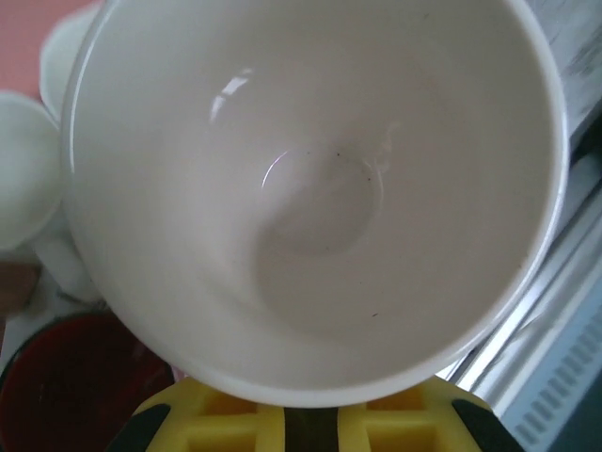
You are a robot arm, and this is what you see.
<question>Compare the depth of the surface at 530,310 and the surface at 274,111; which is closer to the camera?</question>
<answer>The surface at 274,111</answer>
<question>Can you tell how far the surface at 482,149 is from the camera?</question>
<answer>82 millimeters</answer>
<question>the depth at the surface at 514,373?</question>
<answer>279 millimeters</answer>
